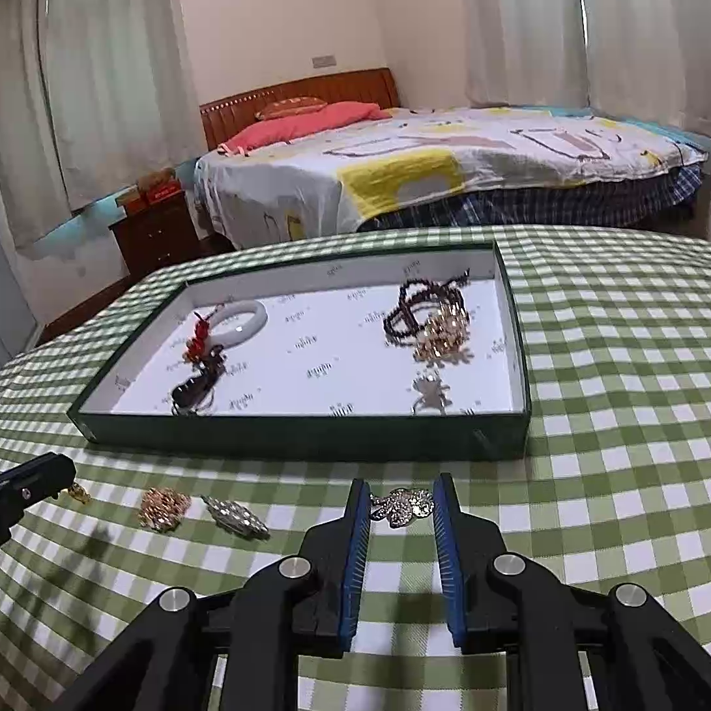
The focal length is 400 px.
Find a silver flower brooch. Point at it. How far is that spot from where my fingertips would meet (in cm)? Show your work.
Where the fingertips would meet: at (405, 501), depth ≈ 12.9 cm
Silver flower brooch: at (404, 507), depth ≈ 13.4 cm
Ahead = object depth - fingertip depth = 13.4 - 12.9 = 0.5 cm
Right of the fingertips ≈ 0.0 cm
Down from the fingertips ≈ 0.3 cm
Total distance = sqrt(ahead^2 + right^2 + down^2) = sqrt(0.5^2 + 0.0^2 + 0.3^2) = 0.6 cm
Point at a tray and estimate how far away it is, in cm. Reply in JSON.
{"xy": [300, 434], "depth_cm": 20.1}
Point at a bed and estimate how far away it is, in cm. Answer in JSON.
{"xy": [463, 157], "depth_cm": 60.5}
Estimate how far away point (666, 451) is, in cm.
18.4
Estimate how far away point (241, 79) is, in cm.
179.8
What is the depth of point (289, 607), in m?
0.07
